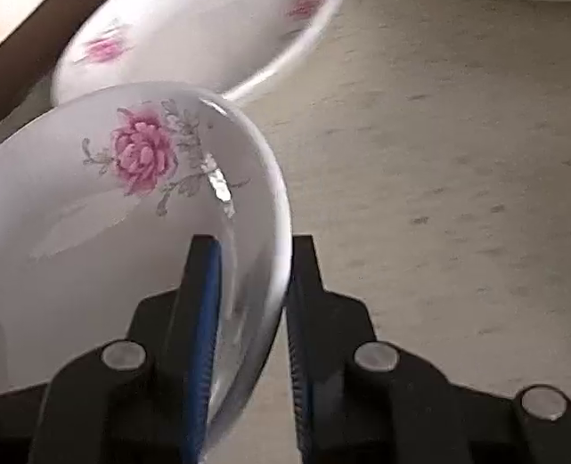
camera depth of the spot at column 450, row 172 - 15.9 cm
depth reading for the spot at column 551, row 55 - 16.7 cm
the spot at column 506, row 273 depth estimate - 13.6 cm
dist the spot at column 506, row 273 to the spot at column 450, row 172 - 3.8 cm
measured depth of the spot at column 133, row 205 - 14.6 cm
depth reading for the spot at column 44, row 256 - 15.0 cm
